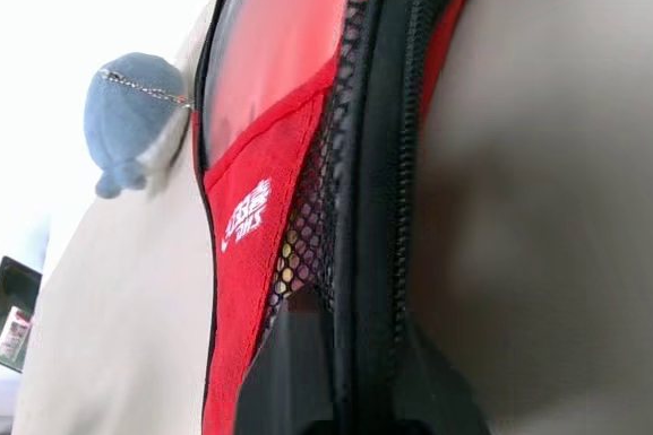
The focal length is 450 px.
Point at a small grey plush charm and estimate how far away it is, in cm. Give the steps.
Location: (136, 104)
Endpoints: (126, 55), (148, 176)
Apparent span = sqrt((148 - 126)**2 + (176 - 55)**2) = 123 px
Real span ~ 9.0 cm
Distance = focal length * real span / apparent span = 450 * 9.0 / 123 = 32.9 cm
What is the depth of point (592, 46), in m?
0.108
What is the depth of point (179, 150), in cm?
38.2
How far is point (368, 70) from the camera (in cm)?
6.8
